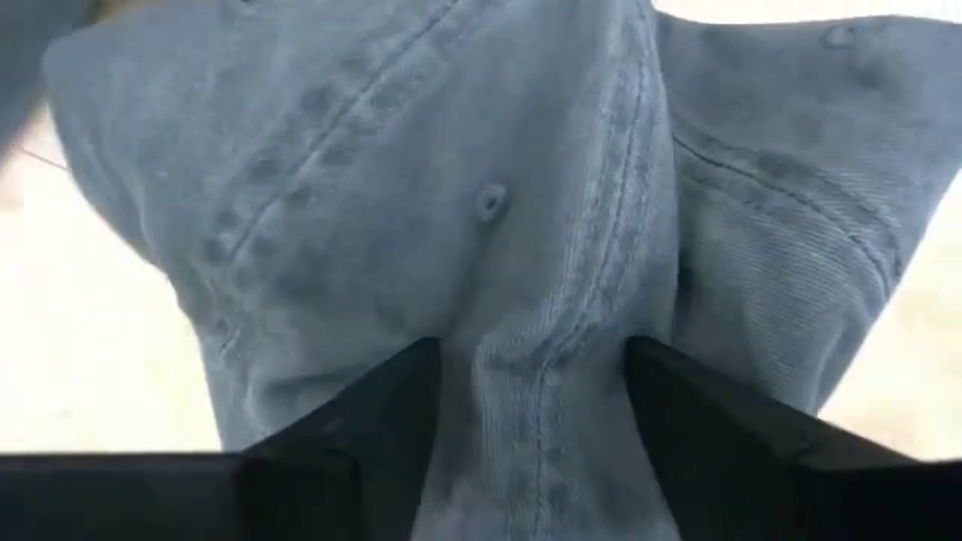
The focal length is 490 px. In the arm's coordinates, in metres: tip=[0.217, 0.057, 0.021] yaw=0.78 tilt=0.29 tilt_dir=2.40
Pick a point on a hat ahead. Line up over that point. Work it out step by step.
Hat ahead: pixel (532, 179)
Spot straight below the gripper: (529, 355)
Gap right in the image ≈ 0.000 m
Gap up in the image ≈ 0.038 m
Image right, in the arm's axes = (cos(yaw), sin(yaw)) = (cos(0.78), sin(0.78)) = (0.711, 0.703)
Image up, in the arm's axes = (-sin(yaw), cos(yaw)) = (-0.703, 0.711)
Move = gap right * image right + gap up * image up = 0.000 * (0.711, 0.703) + 0.038 * (-0.703, 0.711) = (-0.027, 0.027) m
Goal = tip + move = (0.217, 0.057) + (-0.027, 0.027) = (0.190, 0.084) m
Length of the move = sqrt((-0.027)^2 + 0.027^2) = 0.038 m
Already lined up (within 0.02 m)? 0.038 >= 0.02, so no
